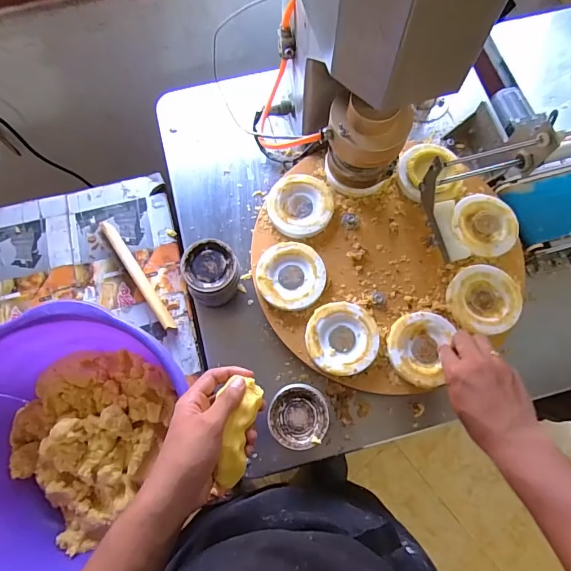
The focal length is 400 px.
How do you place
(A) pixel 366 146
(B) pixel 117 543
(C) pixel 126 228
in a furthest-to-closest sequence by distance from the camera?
(C) pixel 126 228 → (A) pixel 366 146 → (B) pixel 117 543

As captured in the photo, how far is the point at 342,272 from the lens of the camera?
59.9 cm

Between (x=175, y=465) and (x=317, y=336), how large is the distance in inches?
9.96

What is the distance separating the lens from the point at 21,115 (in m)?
0.938

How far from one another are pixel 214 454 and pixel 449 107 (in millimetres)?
704

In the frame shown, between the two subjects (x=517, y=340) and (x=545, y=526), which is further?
(x=517, y=340)

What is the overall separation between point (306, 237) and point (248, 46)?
56.2 cm

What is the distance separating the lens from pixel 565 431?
4.286 feet

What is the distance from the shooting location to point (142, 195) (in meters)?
0.750

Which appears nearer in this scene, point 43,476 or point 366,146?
point 366,146

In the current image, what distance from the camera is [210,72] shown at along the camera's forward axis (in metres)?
0.935

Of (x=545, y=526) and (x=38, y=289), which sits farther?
(x=38, y=289)

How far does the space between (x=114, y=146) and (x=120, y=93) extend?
16.0 cm

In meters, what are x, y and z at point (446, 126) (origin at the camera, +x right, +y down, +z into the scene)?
(0.288, -0.284, 0.725)

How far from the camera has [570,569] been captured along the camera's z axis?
35.1cm

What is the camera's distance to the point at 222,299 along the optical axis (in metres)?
0.600

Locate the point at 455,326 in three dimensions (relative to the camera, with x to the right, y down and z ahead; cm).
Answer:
(23.9, 5.7, 56.7)

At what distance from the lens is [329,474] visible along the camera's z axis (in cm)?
125.6

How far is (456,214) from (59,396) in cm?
64.1

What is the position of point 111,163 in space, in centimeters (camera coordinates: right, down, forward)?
(-46.9, -33.1, 109.2)

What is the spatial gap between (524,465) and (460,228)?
333 mm

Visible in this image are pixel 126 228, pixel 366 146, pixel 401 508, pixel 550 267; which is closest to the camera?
pixel 366 146

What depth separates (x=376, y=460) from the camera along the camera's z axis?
4.180 ft
